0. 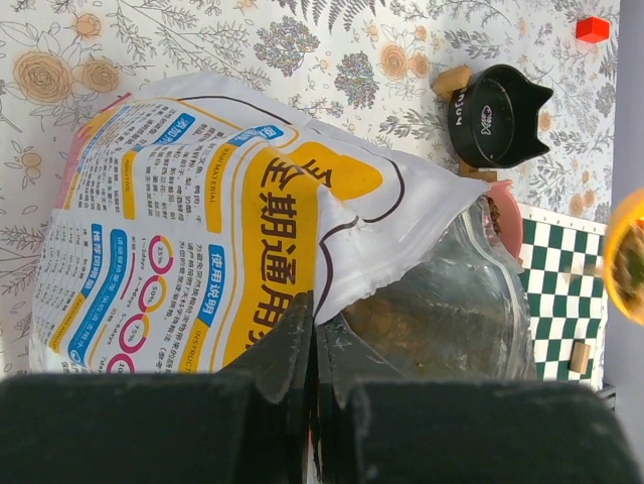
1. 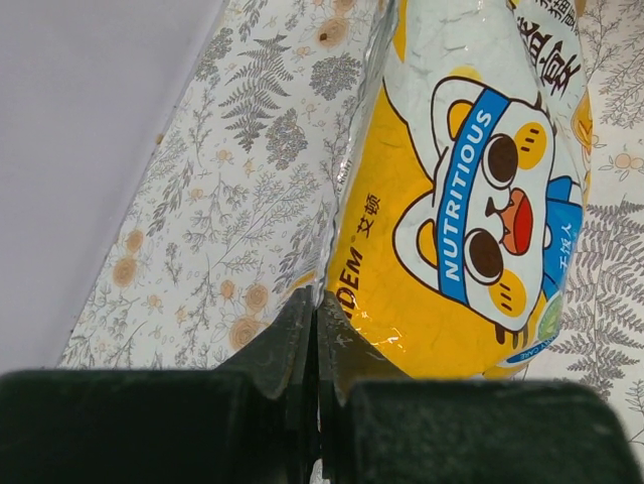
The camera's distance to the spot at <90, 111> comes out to 20.1 inches.
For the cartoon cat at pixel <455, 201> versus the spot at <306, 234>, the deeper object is the spot at <306, 234>.
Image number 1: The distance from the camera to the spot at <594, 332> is 13.1 inches.
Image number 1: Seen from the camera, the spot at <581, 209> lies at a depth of 9.4 inches.
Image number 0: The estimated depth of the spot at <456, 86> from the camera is 20.5 inches.
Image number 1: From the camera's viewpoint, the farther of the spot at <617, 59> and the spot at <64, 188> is the spot at <64, 188>.
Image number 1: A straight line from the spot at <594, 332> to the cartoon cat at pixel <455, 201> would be 9.1 inches long.
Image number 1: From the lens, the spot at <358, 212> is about 6.4 inches away.
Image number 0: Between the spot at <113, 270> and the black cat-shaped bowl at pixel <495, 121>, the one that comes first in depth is the spot at <113, 270>.
